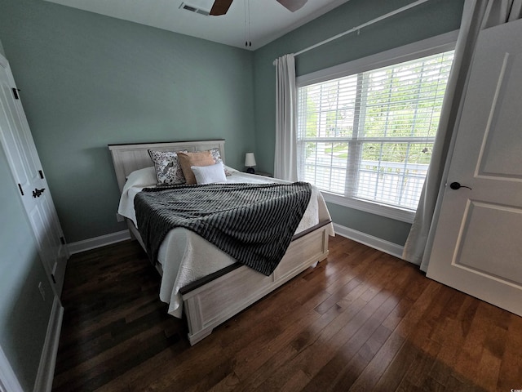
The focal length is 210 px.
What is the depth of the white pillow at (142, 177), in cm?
251.8
